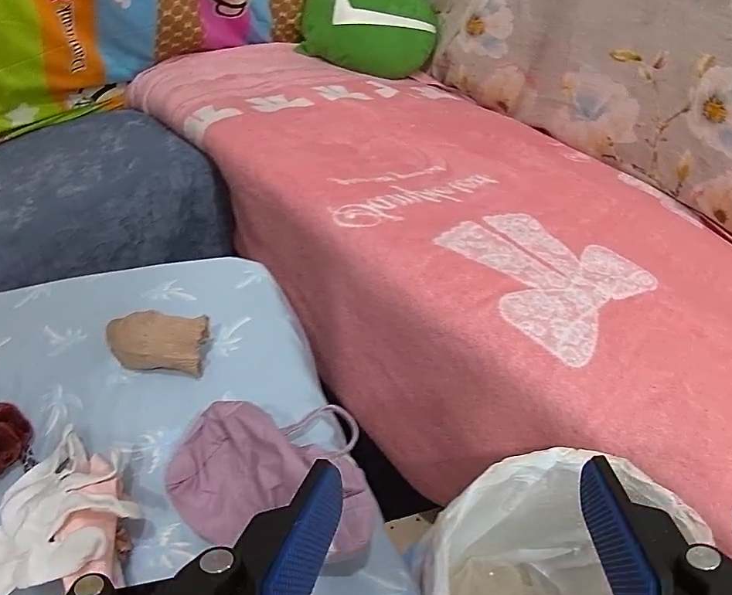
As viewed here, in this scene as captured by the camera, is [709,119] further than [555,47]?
No

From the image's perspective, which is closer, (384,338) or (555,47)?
(384,338)

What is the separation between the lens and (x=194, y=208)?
0.724 meters

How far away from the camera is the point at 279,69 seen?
952mm

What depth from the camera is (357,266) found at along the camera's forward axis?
504 mm

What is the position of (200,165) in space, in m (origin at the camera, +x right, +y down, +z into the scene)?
(-0.271, -0.211, 0.714)

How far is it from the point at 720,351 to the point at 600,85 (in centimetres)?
63.6

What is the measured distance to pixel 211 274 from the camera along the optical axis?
0.487 meters

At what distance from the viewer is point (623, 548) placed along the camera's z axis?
75 millimetres

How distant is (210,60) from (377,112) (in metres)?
0.423

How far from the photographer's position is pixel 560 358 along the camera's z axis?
403mm

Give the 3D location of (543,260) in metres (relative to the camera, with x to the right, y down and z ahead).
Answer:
(0.206, -0.046, 0.532)

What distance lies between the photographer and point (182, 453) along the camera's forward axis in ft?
0.966

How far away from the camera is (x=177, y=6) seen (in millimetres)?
806

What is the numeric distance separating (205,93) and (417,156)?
427 millimetres

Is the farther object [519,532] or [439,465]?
[439,465]

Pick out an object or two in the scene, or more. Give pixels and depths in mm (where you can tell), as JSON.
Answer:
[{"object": "grey-blue seat", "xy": [28, 215]}, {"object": "green cushion", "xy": [372, 18], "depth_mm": 1031}, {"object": "white-lined trash bin", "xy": [515, 495], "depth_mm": 353}, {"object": "purple mask", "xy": [236, 484], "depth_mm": 295}, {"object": "tan sock", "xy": [159, 341], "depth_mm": 364}, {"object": "pink sofa cover", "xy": [530, 300], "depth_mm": 456}]

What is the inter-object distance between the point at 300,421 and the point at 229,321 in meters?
0.130
